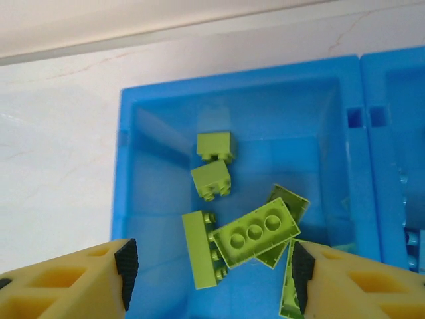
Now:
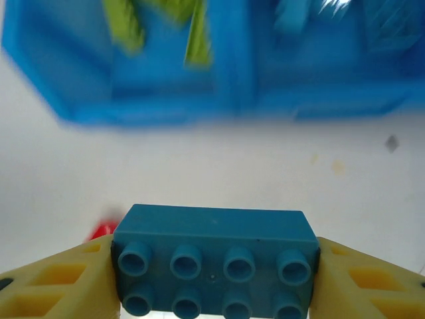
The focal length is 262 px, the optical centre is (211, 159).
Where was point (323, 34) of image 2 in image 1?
out of view
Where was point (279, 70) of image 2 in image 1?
out of view
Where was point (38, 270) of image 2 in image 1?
on the gripper
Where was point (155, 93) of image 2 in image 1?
out of view
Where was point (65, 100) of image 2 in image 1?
out of view
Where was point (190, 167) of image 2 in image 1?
out of view
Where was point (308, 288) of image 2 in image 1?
on the gripper
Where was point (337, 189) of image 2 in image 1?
out of view
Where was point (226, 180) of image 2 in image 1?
out of view
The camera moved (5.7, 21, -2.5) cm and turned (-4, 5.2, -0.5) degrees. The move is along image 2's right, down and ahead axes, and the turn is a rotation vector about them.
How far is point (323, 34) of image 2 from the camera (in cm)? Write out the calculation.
Same point in image 1: out of view, so can't triangulate
Depth by eye ≈ 24.1 cm
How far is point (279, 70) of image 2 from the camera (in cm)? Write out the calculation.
Same point in image 1: out of view, so can't triangulate
Depth by eye ≈ 24.5 cm
